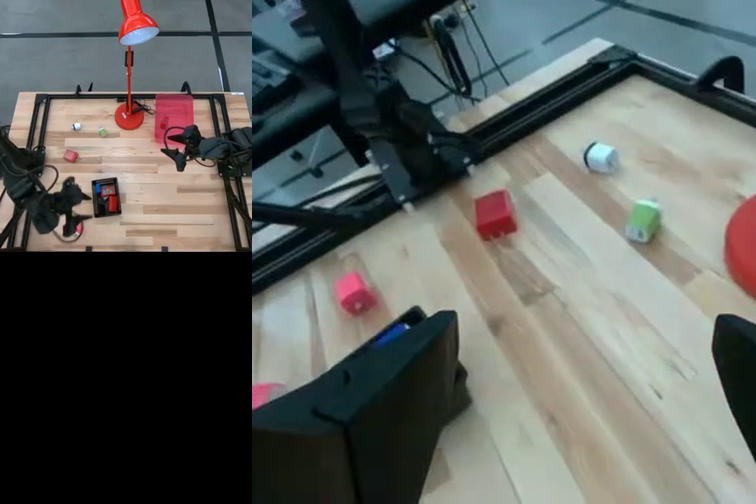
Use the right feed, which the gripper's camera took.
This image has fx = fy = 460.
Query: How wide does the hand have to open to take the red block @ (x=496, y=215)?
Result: About 4.6 cm.
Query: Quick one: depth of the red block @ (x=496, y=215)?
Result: About 55.4 cm.
